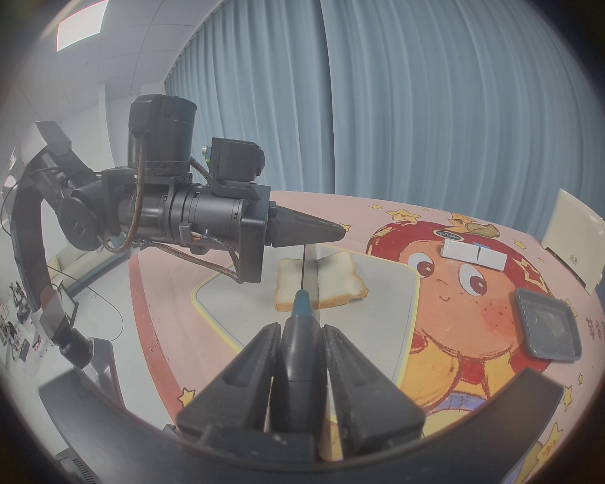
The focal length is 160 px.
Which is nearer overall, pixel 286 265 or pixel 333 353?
pixel 333 353

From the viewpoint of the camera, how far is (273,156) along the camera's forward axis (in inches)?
49.29

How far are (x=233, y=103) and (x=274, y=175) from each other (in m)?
0.833

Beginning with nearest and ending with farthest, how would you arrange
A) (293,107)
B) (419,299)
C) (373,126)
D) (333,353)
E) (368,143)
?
(333,353), (419,299), (373,126), (368,143), (293,107)

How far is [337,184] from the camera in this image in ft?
3.220

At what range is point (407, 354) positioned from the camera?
0.107 metres

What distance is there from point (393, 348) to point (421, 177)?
0.934 metres

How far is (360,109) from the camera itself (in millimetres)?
726

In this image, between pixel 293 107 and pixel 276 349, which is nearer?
pixel 276 349

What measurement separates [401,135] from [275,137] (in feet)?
2.921

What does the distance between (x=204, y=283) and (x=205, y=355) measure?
114 millimetres

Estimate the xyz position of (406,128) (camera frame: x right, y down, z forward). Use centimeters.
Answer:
(52.9, -57.6, 64.6)

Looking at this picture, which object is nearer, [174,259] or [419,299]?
[419,299]

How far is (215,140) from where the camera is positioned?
0.096m

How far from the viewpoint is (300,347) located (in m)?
0.066

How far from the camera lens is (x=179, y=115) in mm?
83

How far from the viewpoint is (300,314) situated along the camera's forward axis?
0.081m

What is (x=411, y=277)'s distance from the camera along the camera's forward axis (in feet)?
0.602

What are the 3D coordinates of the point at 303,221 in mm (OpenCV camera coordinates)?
(1, -17, 141)

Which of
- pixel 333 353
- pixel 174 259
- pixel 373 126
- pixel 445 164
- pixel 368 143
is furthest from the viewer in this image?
pixel 368 143

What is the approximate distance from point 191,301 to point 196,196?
0.154m

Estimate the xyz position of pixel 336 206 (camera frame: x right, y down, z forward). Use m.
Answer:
(0.092, -0.097, 0.443)

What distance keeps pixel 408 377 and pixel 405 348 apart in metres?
0.026
